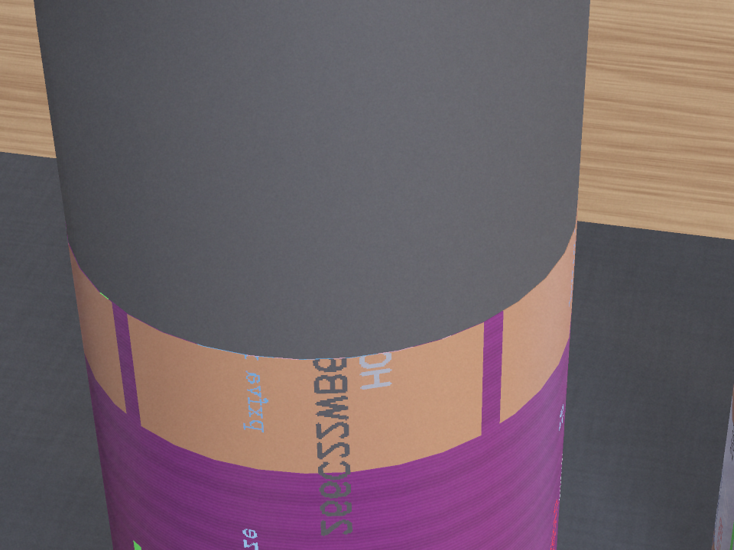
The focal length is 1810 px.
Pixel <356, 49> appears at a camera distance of 8.5 in.
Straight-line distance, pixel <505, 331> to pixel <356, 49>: 2.1 in.
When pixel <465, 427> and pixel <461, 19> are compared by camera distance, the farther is pixel <465, 427>.
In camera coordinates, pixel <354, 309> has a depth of 9.3 in.
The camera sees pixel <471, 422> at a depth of 10.0 in.
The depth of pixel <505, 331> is 9.8 in.
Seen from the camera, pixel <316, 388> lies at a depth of 9.6 in.
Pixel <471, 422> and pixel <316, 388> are 1.0 in apart.
